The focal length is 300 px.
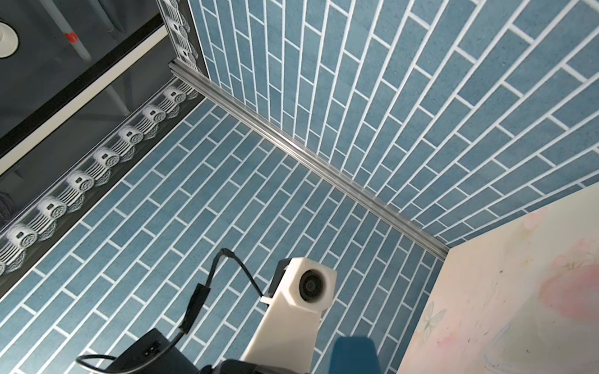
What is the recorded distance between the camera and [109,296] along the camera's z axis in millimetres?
756

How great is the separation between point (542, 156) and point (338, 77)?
393 mm

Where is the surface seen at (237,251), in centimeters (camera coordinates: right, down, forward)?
(-15.2, 16.0, 81.1)

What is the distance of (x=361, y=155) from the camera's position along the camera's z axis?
77.2cm

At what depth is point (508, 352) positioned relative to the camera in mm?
377

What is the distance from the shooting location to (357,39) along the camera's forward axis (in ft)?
1.75

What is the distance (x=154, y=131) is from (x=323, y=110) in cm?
48.4

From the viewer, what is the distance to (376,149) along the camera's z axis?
0.71 meters

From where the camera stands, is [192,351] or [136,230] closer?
[192,351]

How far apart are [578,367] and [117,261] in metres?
0.89

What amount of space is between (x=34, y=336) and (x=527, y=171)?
1036mm

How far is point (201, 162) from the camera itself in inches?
35.45

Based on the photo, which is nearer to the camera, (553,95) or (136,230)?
(553,95)

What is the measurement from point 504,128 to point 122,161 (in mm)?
887

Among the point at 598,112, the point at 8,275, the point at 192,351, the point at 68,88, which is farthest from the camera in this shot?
the point at 68,88

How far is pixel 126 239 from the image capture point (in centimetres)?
80.8

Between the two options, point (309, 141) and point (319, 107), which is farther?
point (309, 141)

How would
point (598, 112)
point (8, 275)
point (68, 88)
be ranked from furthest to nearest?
point (68, 88) > point (8, 275) > point (598, 112)

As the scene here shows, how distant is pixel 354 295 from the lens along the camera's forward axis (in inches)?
30.91

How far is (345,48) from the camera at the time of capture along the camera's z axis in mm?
565

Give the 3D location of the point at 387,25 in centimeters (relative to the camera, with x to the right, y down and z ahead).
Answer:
(13.9, -23.0, 47.8)

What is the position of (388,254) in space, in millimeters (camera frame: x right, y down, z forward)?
(259, 184, 834)

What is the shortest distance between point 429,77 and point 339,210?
460mm
